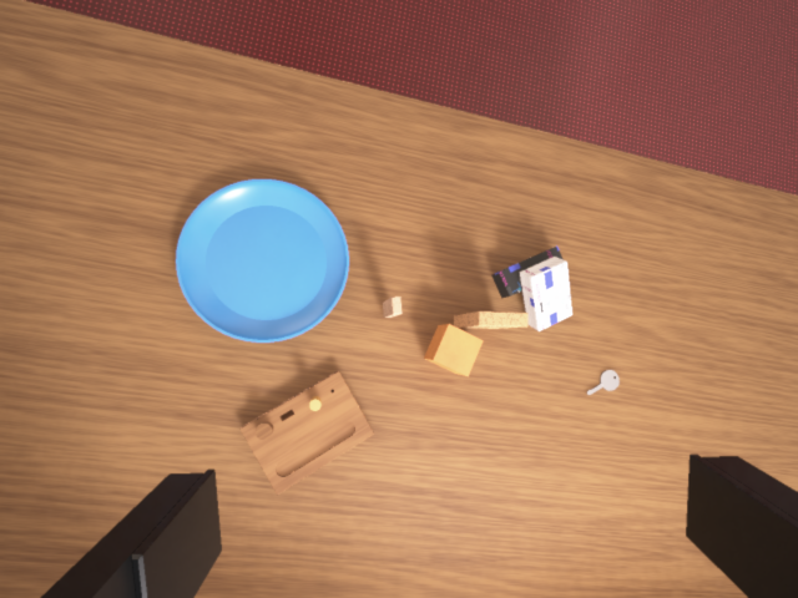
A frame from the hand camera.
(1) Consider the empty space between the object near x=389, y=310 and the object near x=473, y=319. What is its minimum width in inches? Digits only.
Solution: 3.2
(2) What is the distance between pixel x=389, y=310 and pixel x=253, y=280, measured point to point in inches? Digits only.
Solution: 6.5
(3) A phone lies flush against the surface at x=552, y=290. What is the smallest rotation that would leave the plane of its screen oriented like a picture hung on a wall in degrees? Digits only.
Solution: 62
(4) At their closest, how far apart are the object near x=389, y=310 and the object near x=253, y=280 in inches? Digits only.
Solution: 2.0
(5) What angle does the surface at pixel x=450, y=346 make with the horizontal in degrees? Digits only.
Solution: 0
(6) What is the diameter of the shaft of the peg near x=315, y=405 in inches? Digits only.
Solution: 0.5
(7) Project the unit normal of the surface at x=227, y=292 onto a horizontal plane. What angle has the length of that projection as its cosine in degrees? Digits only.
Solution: 90
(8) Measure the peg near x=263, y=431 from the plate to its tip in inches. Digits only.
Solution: 0.5
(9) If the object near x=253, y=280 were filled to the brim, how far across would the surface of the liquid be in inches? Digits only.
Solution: 7.3
